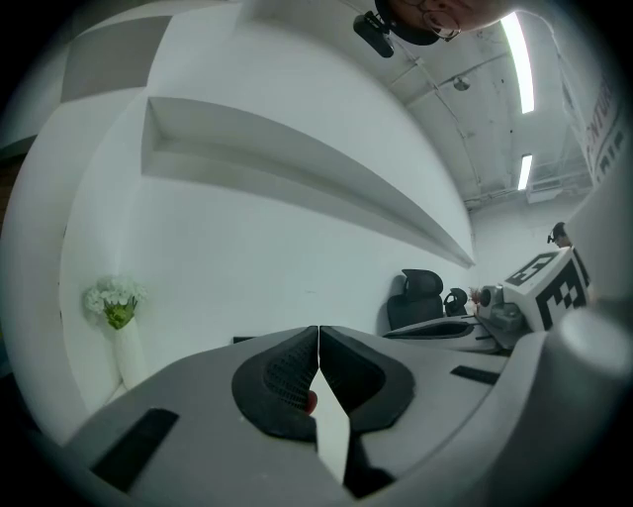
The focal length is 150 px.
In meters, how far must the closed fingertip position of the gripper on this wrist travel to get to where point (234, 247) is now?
0.367

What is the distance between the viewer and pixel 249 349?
0.223ft

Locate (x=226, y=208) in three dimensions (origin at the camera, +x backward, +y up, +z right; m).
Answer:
(-0.377, 0.124, -0.257)

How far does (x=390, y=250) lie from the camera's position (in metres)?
0.765

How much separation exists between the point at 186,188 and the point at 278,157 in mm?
304

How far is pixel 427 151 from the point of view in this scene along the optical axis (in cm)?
116.3

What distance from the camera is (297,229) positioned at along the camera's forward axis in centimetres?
48.9

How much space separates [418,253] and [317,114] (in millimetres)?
1059

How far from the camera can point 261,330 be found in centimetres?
39.0

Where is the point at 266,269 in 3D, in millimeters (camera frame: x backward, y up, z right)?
(-422, -52, -149)

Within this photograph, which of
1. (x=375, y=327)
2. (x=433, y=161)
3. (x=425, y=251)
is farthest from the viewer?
(x=433, y=161)

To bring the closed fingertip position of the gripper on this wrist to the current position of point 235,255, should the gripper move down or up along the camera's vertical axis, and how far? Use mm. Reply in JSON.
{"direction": "up", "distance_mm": 43}

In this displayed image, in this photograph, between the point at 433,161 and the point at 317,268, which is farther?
the point at 433,161

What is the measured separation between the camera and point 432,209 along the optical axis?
84.1 cm

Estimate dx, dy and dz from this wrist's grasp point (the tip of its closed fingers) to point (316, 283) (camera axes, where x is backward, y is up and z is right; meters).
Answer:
(-0.397, -0.056, -0.010)

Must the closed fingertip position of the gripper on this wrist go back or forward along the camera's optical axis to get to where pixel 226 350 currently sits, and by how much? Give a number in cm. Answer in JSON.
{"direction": "back", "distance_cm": 4.7}

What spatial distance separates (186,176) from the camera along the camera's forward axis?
0.316 meters

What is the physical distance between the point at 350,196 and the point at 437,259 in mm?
1235

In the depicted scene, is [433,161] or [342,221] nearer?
[342,221]

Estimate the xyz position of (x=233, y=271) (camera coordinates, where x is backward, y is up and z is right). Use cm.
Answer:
(-37.4, -5.4, -22.7)

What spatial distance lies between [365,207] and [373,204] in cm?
7.5

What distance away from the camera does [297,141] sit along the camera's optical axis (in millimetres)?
377

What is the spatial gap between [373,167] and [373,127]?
29.7 centimetres

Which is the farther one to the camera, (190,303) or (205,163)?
(205,163)

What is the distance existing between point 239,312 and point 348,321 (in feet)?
1.330

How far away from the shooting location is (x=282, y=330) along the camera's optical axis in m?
0.421

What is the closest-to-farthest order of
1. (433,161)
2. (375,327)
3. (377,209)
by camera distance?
(375,327), (377,209), (433,161)
